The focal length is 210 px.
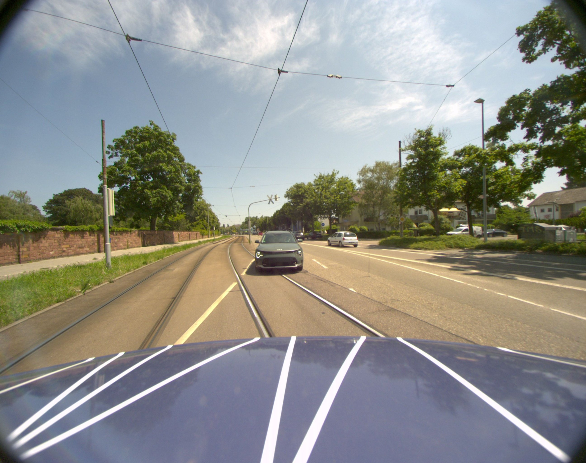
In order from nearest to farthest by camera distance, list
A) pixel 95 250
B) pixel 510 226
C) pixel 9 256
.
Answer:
1. pixel 9 256
2. pixel 95 250
3. pixel 510 226

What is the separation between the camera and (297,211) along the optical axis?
5789 cm

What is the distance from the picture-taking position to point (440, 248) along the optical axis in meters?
15.0

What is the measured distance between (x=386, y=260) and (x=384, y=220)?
3292cm

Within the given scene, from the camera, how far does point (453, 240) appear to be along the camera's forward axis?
15.7 metres

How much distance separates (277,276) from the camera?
7.60 m

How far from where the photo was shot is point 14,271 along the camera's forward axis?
31.3 feet

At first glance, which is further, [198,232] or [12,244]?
[198,232]

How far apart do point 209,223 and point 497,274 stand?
2910 inches

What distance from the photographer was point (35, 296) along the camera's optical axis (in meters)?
5.20

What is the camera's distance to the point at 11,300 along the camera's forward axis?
4.96 metres

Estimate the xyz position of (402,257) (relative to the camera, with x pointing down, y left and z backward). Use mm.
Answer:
(1351, -6292, -11978)

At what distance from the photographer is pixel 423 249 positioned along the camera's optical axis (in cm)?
1551

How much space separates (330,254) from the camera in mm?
14235

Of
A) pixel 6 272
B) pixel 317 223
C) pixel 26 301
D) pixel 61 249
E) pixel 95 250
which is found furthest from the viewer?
pixel 317 223

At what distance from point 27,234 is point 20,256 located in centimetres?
122

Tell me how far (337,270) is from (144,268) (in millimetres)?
9110

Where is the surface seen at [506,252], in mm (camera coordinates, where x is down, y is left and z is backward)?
(1102, -12608, -12222)

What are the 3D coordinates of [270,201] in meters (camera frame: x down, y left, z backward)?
(-4.13, 3.08, -26.43)

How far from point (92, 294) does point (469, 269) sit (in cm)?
1268

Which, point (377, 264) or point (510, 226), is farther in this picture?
point (510, 226)

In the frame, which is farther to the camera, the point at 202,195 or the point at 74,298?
the point at 202,195

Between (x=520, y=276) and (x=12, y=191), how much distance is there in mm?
96349
